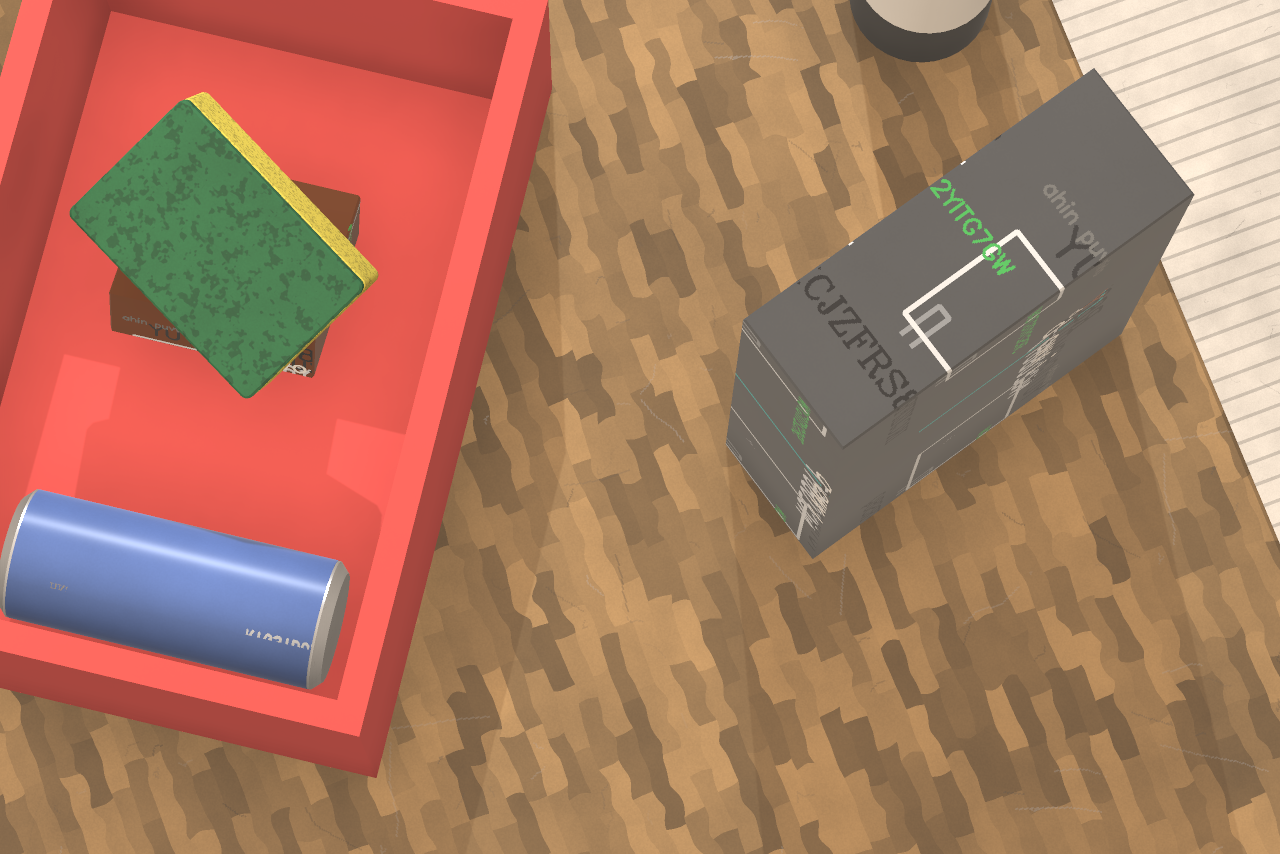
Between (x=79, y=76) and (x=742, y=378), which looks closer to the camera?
(x=742, y=378)

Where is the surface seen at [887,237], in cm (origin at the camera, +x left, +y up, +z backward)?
(-9.0, 6.9, -147.8)

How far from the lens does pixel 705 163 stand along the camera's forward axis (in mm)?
1708

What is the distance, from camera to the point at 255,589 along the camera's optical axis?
5.283ft

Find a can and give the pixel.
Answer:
(173,588)

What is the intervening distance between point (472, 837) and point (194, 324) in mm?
237

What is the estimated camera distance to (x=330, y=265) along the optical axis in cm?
159.0

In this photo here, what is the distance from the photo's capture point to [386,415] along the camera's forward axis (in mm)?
1680

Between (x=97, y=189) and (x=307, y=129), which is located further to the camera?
(x=307, y=129)

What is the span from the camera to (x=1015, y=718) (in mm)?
1658

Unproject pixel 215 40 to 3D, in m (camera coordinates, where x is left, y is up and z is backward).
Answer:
(0.179, 0.163, -1.714)

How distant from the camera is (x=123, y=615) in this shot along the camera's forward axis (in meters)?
1.614

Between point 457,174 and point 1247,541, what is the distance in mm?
361

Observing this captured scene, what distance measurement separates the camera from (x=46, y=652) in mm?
1539

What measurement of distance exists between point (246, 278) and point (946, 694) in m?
0.332

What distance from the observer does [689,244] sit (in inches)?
66.93

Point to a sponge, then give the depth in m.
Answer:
[223,243], 1.593 m

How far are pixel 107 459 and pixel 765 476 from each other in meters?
0.272
